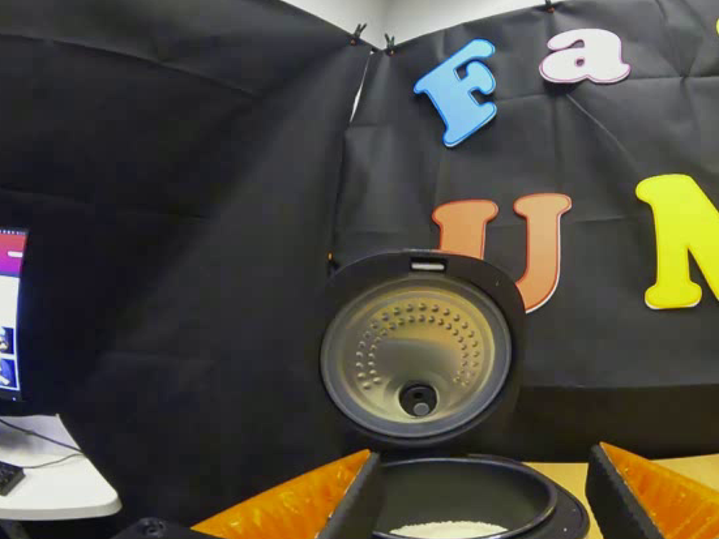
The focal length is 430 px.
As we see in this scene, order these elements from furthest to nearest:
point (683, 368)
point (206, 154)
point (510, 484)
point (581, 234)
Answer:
point (206, 154)
point (581, 234)
point (683, 368)
point (510, 484)

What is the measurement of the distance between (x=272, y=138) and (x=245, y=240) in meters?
0.30

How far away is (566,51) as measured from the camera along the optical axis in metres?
0.79

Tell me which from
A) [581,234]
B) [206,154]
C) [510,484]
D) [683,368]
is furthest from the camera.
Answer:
[206,154]

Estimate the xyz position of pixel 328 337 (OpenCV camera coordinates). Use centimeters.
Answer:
(-3.3, 7.6, 41.2)

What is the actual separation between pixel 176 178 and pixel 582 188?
0.88 meters

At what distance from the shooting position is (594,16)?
2.462 feet

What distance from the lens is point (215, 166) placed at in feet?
3.02

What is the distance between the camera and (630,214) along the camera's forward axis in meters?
0.66

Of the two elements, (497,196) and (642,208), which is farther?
(497,196)

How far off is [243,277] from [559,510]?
83.7cm

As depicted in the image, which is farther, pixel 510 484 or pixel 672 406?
pixel 672 406

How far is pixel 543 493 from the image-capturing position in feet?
1.00

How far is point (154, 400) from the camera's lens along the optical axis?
0.80 m

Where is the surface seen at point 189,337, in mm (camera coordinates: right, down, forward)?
(-389, 161, 865)

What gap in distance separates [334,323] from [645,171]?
26.46 inches

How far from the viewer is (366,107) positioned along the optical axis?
3.737 feet

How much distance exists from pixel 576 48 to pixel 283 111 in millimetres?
761

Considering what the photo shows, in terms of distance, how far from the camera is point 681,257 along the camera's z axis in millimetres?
576

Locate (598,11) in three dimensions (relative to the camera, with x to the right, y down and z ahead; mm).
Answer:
(540, -784, 743)

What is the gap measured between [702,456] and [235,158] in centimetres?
125.7

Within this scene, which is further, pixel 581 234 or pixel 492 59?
pixel 492 59

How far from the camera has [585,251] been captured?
0.71 m
